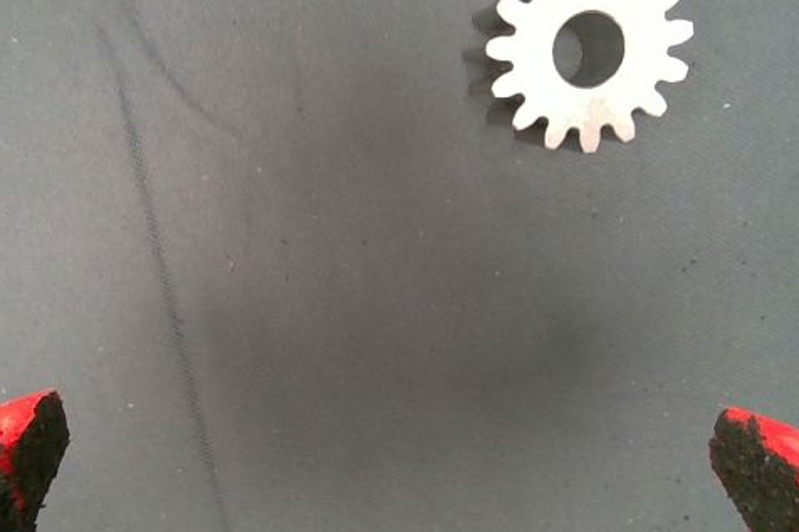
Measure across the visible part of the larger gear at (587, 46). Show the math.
True size ≈ 4.8 cm
Endpoints: (491, 55), (688, 38)
Size in the image = √((688 − 491)² + (55 − 38)²) = 198 px
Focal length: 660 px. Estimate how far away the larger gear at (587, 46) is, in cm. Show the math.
Depth = focal length × true size / size in the image = 660 × 4.8 / 198 = 16.0 cm
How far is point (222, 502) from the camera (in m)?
0.20
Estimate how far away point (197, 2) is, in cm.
16.3
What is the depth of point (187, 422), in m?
0.19
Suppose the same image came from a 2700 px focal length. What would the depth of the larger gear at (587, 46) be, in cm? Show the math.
Depth = focal length × true size / size in the image = 2700 × 4.8 / 198 = 65.5 cm
